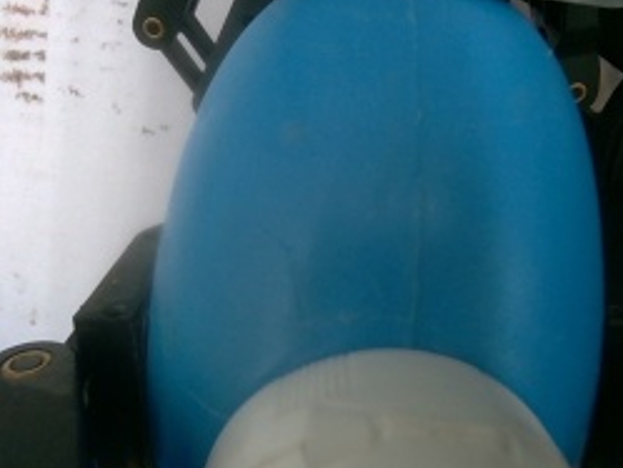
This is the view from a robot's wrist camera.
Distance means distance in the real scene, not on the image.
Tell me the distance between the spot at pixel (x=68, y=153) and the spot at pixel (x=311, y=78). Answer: 31 cm.
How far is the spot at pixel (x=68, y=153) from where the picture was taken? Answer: 34 cm.
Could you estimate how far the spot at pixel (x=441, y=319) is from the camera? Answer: 7 cm.
